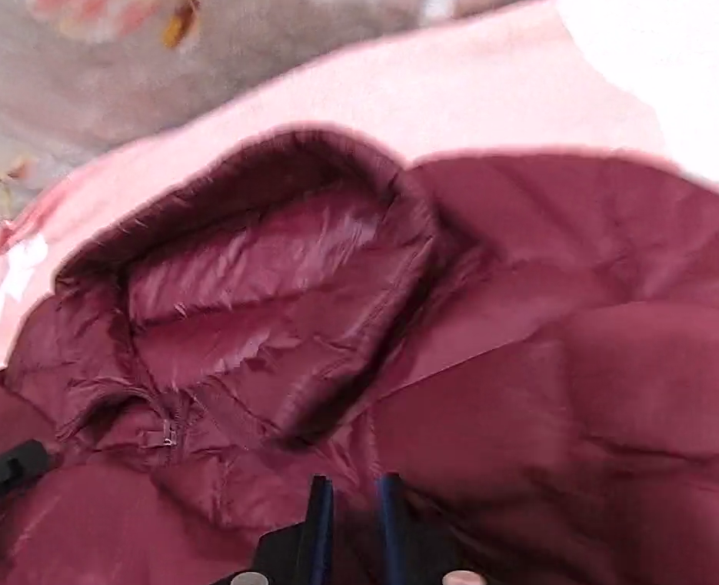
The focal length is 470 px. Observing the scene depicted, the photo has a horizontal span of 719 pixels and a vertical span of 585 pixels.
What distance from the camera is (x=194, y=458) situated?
172 mm

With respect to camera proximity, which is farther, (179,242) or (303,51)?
(303,51)

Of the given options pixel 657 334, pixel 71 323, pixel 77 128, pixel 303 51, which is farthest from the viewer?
pixel 77 128

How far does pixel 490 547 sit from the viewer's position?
0.089 metres

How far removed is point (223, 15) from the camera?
0.276 metres

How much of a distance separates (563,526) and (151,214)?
0.215 meters

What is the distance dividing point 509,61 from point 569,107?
0.048 metres

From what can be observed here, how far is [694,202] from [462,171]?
91 millimetres

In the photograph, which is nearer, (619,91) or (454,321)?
(454,321)

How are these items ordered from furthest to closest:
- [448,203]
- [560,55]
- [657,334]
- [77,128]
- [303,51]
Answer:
1. [77,128]
2. [303,51]
3. [560,55]
4. [448,203]
5. [657,334]

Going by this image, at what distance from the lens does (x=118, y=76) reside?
312 mm

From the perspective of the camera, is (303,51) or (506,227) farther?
(303,51)

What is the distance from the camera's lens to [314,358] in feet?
0.525

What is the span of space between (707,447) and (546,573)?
43 millimetres

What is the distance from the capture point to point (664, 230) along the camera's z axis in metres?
0.138

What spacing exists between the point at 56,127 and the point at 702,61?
477mm

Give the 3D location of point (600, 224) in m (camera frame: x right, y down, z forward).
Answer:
(0.083, -0.026, 0.150)

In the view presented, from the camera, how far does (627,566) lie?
71 millimetres

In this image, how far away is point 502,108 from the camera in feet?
0.717

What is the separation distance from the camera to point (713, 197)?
13.6 centimetres

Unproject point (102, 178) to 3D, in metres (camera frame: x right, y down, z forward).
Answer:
(-0.231, -0.113, 0.384)

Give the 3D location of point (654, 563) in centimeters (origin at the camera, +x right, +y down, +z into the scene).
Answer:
(5.7, 4.9, 6.8)

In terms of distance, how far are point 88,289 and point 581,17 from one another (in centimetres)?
33.1
